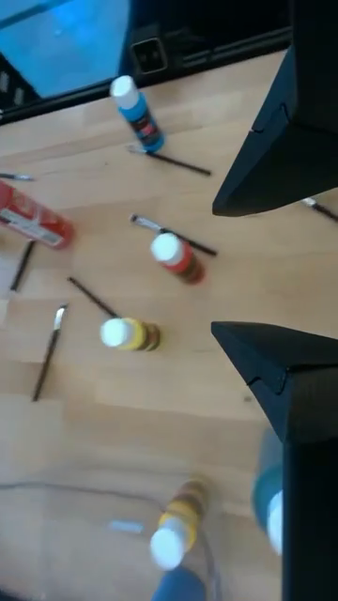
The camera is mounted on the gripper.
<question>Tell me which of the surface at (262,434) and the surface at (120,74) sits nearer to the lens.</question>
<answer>the surface at (262,434)</answer>
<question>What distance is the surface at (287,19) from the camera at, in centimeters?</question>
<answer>approximately 39.9 centimeters</answer>
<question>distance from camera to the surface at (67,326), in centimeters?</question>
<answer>approximately 43.1 centimeters</answer>
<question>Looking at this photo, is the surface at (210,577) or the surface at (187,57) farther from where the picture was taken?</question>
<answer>the surface at (187,57)</answer>
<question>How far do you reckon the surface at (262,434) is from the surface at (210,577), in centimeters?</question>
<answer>approximately 15.6 centimeters</answer>
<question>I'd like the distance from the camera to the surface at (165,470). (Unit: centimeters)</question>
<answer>approximately 35.0 centimeters</answer>
